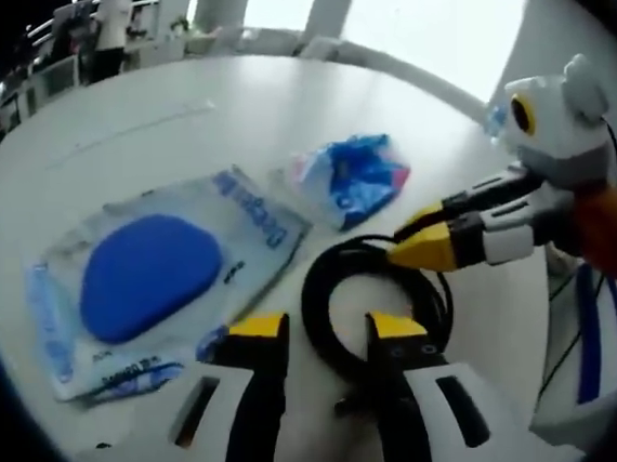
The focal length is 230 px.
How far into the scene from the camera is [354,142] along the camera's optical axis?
225mm

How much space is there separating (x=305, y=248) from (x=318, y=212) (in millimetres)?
41

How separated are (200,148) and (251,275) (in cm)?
17.0

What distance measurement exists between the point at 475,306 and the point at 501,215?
108 mm

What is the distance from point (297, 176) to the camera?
8.60 inches

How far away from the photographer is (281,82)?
1.555 ft

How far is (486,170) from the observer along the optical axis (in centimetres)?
42.0

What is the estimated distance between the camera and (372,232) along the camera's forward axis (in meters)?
0.193

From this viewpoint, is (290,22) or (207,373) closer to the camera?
(207,373)

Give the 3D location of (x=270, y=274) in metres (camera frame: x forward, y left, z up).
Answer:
(0.140, 0.024, -0.027)

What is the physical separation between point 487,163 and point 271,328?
666 millimetres

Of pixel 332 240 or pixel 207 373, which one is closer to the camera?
pixel 207 373

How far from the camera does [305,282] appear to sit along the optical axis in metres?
0.142

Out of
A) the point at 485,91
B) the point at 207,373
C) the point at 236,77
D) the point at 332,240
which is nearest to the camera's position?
the point at 207,373

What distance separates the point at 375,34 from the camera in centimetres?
165.3

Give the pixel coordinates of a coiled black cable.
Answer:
(372, 304)

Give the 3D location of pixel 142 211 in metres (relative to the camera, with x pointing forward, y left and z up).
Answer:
(0.138, 0.125, 0.012)

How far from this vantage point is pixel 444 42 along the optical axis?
125.6 cm
